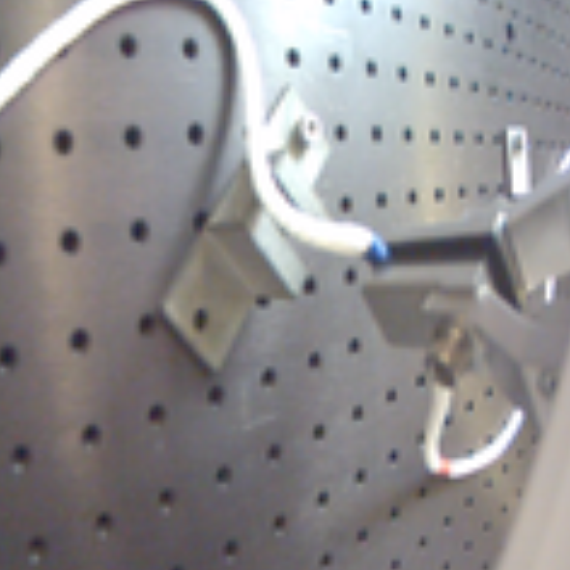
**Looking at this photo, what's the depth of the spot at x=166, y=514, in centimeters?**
17.3 centimeters

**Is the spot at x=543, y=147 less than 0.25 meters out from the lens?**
nope

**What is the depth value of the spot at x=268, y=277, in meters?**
0.173 meters

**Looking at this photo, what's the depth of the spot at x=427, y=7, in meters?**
0.262 meters

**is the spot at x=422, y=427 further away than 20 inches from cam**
nope

